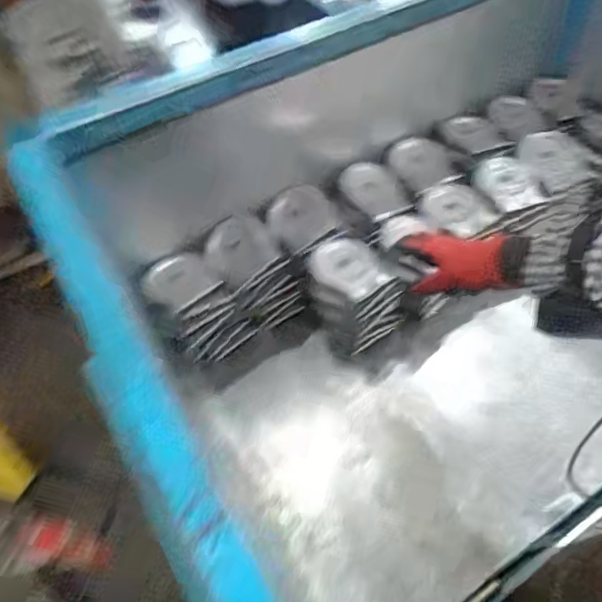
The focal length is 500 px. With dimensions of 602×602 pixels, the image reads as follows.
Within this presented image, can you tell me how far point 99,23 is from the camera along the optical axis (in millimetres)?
1561

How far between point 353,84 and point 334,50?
375 millimetres

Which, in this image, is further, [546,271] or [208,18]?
[208,18]

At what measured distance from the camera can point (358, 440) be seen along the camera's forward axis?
73.6cm

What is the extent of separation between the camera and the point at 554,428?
0.687 metres

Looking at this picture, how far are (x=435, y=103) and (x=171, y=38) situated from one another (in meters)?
0.850

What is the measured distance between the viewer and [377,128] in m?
1.192

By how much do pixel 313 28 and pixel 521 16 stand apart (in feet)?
1.529

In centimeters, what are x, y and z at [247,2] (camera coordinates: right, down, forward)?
(-12.4, -74.6, 133.7)

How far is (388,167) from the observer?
87.0 centimetres

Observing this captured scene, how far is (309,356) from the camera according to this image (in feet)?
2.653

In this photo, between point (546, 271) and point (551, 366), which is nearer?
point (546, 271)

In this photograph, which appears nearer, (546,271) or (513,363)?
(546,271)

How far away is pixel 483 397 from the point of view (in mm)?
746

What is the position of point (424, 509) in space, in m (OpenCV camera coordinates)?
(0.175, 0.294, 0.668)

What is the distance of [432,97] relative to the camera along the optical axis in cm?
112.3

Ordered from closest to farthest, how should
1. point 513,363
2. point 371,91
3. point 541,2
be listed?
1. point 513,363
2. point 541,2
3. point 371,91

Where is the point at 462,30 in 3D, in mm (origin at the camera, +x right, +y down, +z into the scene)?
(304, -500, 938)

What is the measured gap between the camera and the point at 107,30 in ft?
5.162

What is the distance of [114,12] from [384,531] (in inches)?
60.80

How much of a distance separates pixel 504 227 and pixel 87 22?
4.557 feet

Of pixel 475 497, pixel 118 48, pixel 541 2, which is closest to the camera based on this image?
pixel 475 497

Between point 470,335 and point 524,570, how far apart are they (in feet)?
1.144
